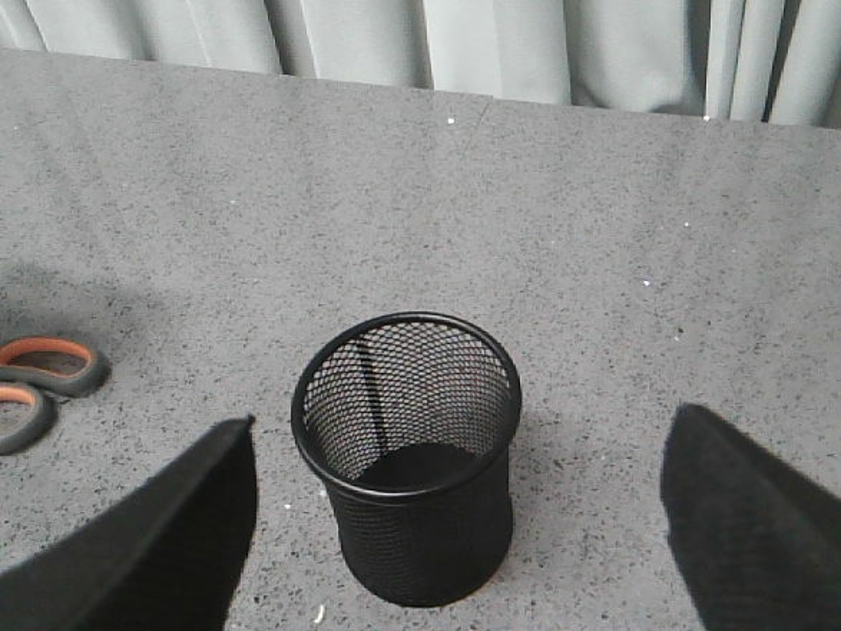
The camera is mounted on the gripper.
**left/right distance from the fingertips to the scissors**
left: 248 millimeters

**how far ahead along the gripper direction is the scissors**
261 millimeters

